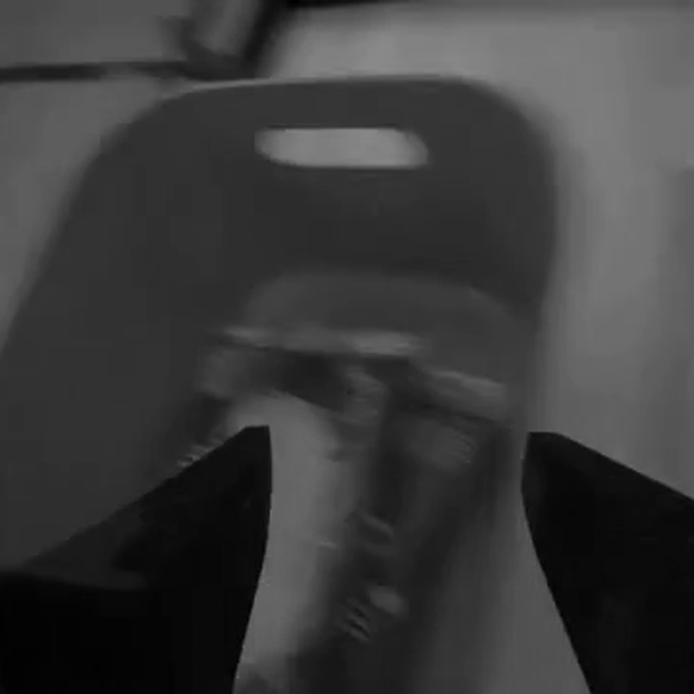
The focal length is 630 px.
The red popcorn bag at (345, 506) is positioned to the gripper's left.
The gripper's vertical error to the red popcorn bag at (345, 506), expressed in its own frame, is 0.084m down.
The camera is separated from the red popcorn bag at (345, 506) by 0.244m.
